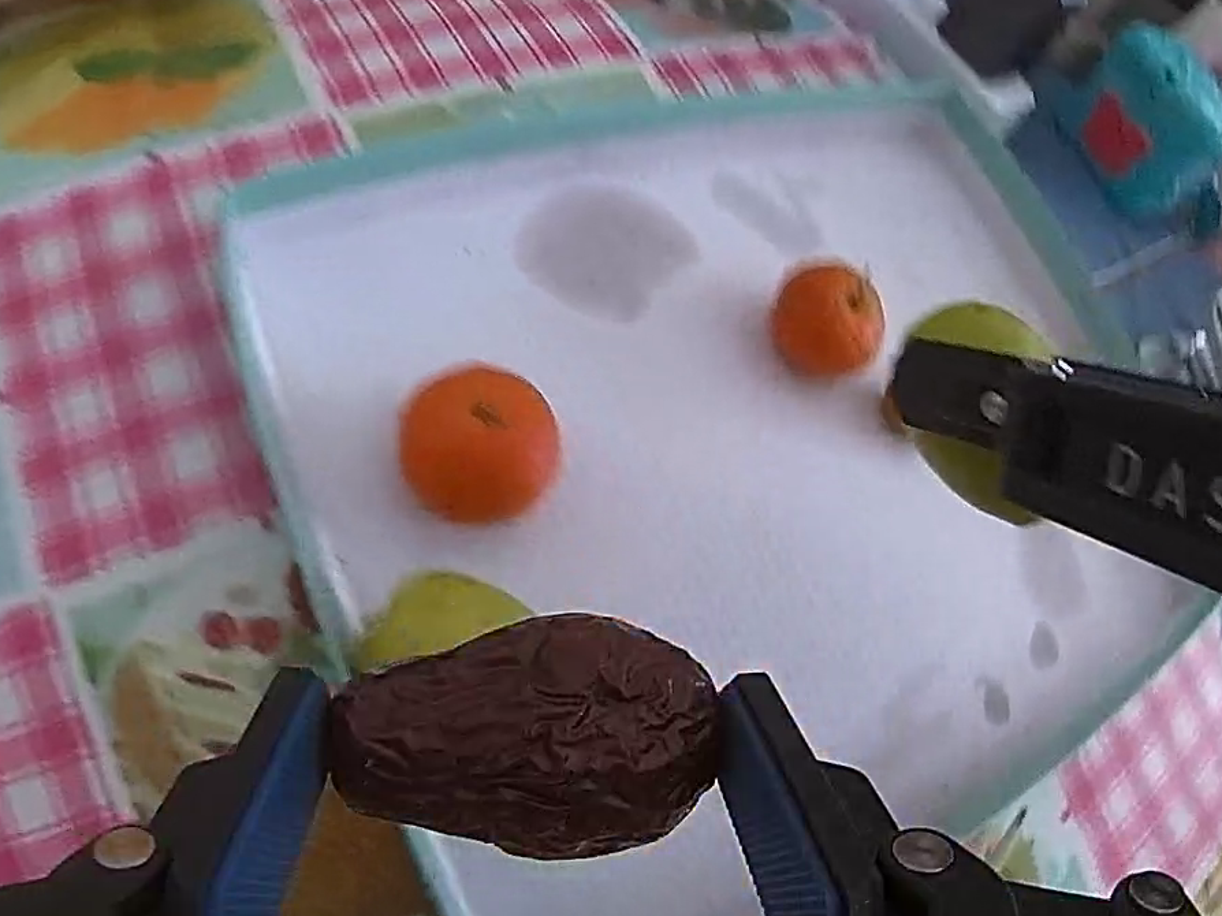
<question>Does a 0.05 meters opening suffice to grasp the orange at pixel x=480, y=435 across its width?</question>
<answer>Yes</answer>
<question>The white tray at pixel x=738, y=510 is how far from the camera? [metres]</question>
<answer>Relative to the camera, the white tray at pixel x=738, y=510 sits at a depth of 0.232 meters.</answer>
<question>ok so the wrinkled dark avocado at pixel x=548, y=738 and the orange at pixel x=480, y=435, which one is further away from the camera in this shot</question>
<answer>Measured from the camera, the farther of the wrinkled dark avocado at pixel x=548, y=738 and the orange at pixel x=480, y=435 is the orange.</answer>
